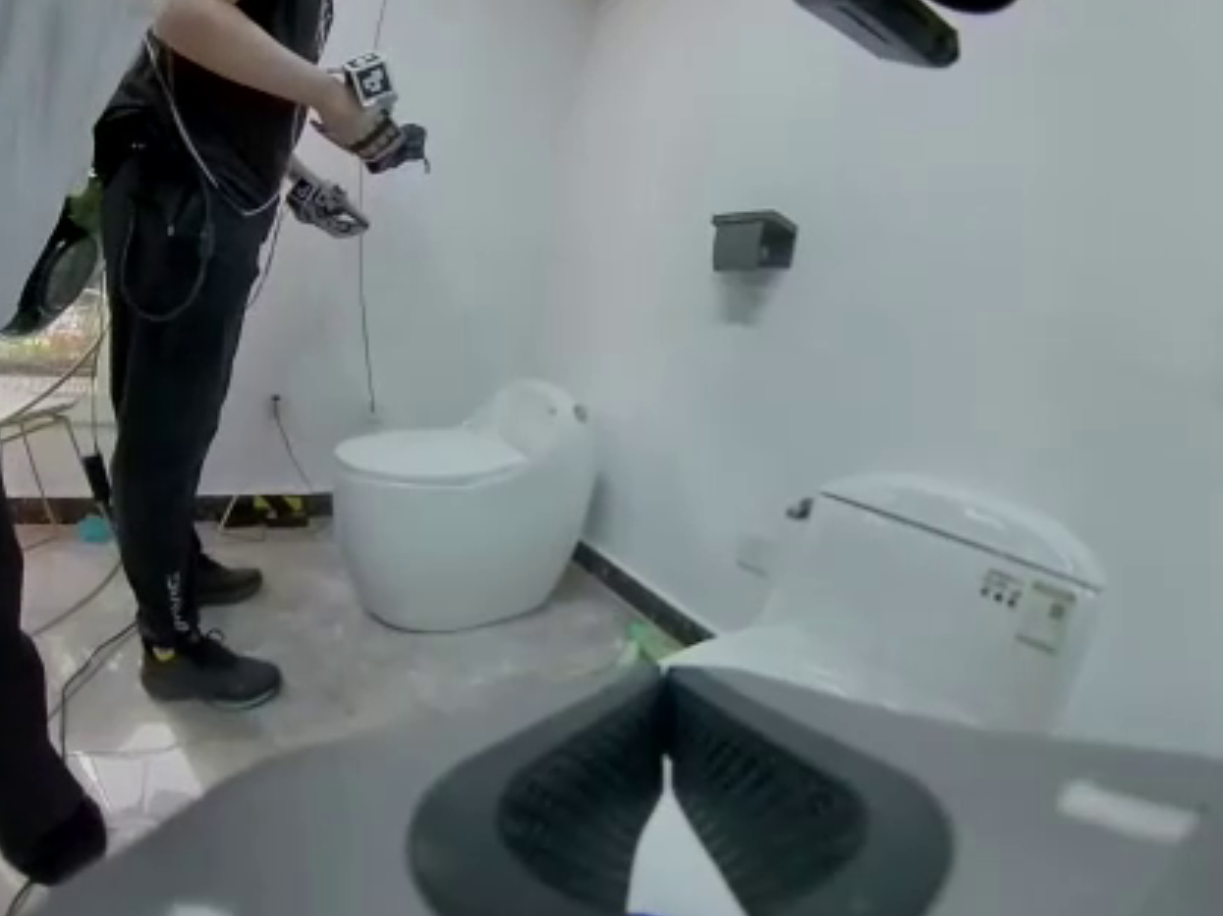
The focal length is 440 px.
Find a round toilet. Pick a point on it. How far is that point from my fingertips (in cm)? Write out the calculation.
Where the fingertips would meet: pixel (681, 653), depth ≈ 11.0 cm
Round toilet: pixel (458, 528), depth ≈ 93.2 cm
Ahead = object depth - fingertip depth = 93.2 - 11.0 = 82.2 cm
Right of the fingertips ≈ -43.5 cm
Down from the fingertips ≈ 12.2 cm
Total distance = sqrt(ahead^2 + right^2 + down^2) = sqrt(82.2^2 + (-43.5)^2 + 12.2^2) = 93.8 cm
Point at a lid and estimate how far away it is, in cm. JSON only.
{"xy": [393, 455], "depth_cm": 90.3}
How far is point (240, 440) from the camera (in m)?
1.169
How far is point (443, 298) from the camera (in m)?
1.480
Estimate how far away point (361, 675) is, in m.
0.786
